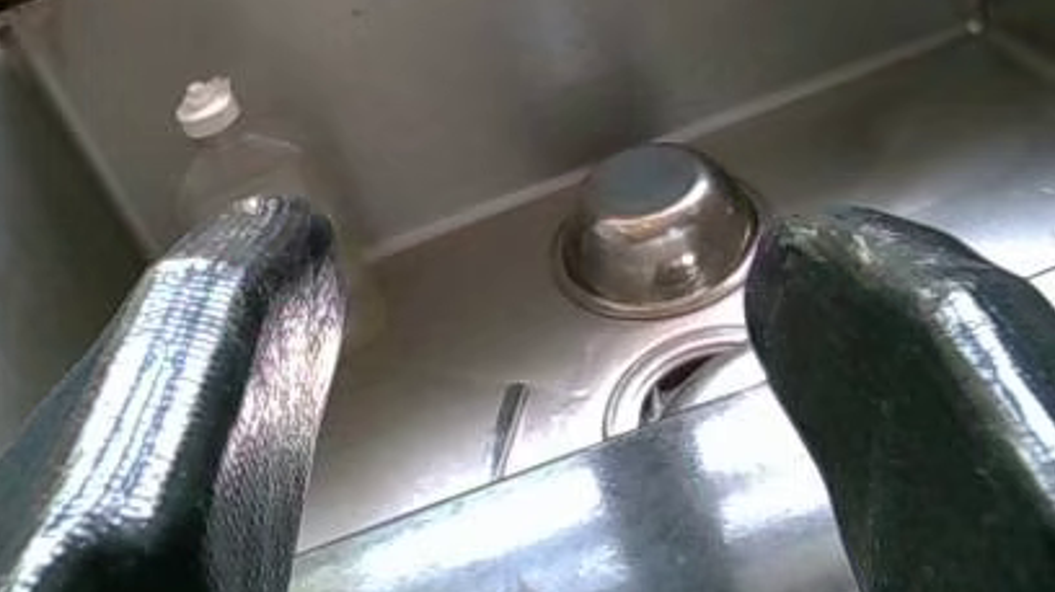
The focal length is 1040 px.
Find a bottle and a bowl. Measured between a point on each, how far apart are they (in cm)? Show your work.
Bottle: at (236, 166), depth ≈ 51.5 cm
Bowl: at (658, 226), depth ≈ 53.6 cm
Gap across the image ≈ 21.6 cm
Depth gap = 53.6 − 51.5 = 2.1 cm
Total distance = √(gap across the image² + depth gap²) = √(21.6² + 2.1²) = 21.7 cm
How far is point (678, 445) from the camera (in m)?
0.149
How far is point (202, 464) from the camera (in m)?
0.061
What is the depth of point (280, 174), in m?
0.528
